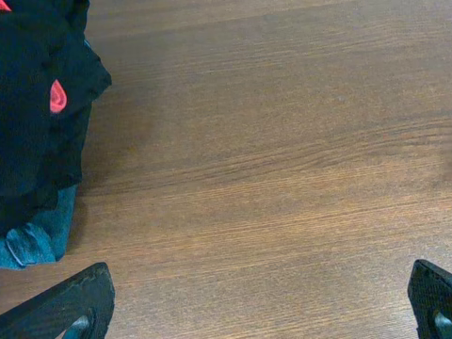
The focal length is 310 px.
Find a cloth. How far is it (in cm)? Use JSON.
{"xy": [31, 246], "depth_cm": 30.5}
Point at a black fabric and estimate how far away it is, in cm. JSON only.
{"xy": [24, 48], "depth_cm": 28.0}
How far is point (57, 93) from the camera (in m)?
0.332
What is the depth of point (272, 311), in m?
0.312
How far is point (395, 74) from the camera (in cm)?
42.2
